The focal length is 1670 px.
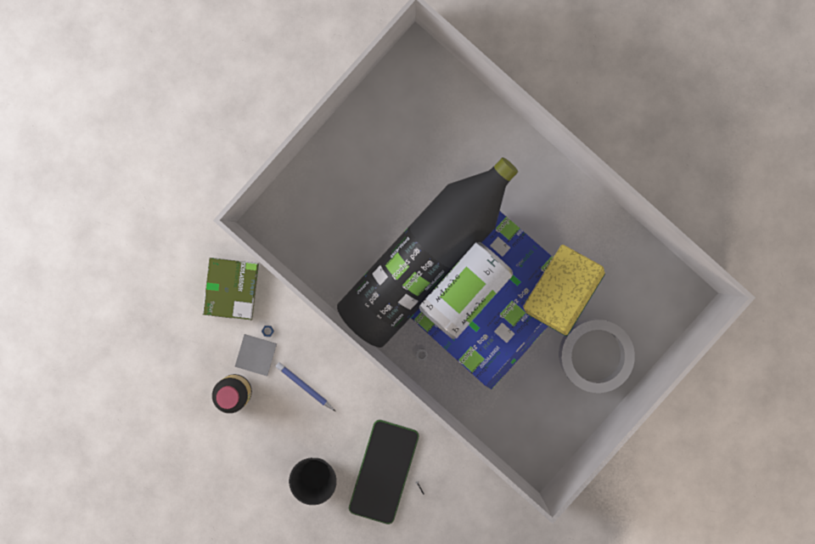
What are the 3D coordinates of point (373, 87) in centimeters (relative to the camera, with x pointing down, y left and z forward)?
(-26.6, 5.0, 241.1)

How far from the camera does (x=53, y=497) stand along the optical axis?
2425 mm

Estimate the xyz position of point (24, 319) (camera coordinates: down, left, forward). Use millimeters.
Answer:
(68, 555, 2420)

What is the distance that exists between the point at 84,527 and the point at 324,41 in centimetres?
78.5

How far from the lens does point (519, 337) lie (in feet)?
7.603

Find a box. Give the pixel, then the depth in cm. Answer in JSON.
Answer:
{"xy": [230, 289], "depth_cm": 239.1}

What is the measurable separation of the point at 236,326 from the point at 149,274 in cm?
14.7

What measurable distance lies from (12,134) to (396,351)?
2.089 ft

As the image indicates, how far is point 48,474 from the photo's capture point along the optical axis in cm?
242.4

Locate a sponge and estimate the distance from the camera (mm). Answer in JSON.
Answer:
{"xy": [564, 290], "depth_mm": 2280}

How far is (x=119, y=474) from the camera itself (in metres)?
2.424

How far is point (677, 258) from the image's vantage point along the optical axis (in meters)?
2.416

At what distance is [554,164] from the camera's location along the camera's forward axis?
7.918ft

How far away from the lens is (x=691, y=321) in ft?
7.932

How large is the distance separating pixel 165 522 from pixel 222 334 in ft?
0.933

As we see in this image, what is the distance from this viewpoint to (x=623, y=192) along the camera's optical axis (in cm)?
226.1
